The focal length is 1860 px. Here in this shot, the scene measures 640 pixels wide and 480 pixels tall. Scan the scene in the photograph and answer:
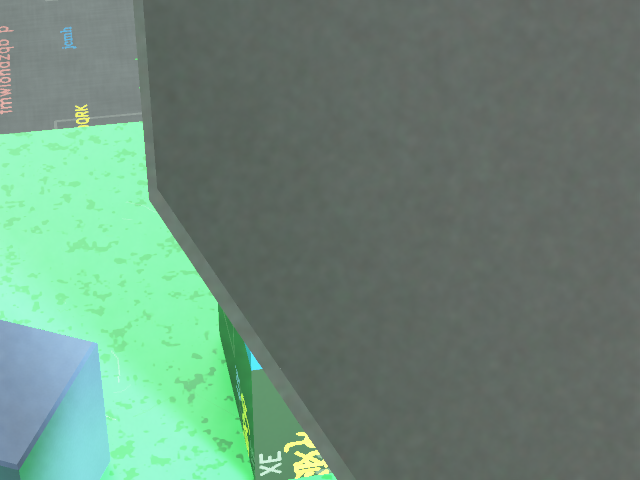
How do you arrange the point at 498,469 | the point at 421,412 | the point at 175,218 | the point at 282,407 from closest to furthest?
the point at 498,469 < the point at 421,412 < the point at 175,218 < the point at 282,407

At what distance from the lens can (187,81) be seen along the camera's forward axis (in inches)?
18.15

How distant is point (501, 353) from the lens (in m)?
0.338

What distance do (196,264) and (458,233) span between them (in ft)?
0.575

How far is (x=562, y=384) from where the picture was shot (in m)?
0.319

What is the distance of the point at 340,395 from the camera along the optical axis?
426mm

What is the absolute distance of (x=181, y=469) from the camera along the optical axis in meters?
0.608

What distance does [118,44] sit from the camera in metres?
2.386

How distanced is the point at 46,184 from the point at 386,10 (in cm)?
39.9

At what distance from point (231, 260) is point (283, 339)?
0.031 metres

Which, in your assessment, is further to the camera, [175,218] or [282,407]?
[282,407]

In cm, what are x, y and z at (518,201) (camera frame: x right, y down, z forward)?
(3.3, -0.6, 31.3)

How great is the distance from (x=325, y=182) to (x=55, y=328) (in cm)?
28.4

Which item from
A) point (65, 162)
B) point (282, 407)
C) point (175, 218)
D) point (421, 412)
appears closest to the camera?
point (421, 412)

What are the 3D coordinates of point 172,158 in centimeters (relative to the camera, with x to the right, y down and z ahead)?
(-3.9, -2.2, 49.3)

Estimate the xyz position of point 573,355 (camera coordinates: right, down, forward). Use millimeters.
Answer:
(42, 19, 311)

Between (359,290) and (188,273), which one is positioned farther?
(188,273)

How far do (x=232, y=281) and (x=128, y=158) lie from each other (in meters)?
0.264

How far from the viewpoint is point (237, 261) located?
0.468 metres

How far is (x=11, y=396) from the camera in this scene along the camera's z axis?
55.5 cm

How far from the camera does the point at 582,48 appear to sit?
27.8cm

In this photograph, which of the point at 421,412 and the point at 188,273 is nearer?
the point at 421,412

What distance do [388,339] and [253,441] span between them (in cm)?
20.9
